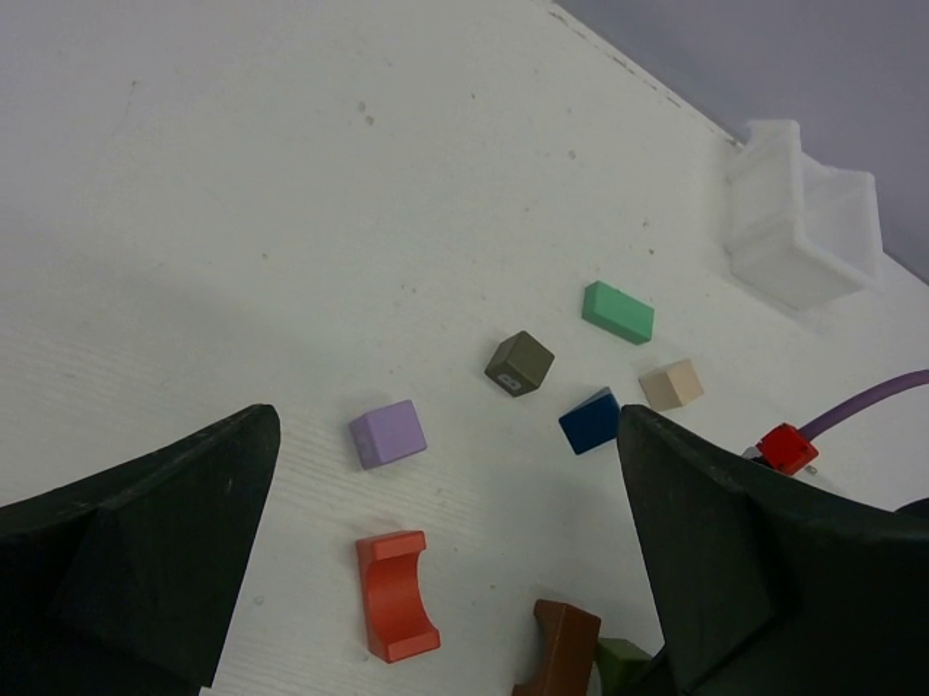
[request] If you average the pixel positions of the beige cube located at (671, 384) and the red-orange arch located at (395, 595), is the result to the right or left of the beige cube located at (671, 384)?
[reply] left
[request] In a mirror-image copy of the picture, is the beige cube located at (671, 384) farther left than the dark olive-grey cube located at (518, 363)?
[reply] yes
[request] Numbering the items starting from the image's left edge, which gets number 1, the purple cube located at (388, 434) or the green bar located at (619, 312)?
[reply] the purple cube
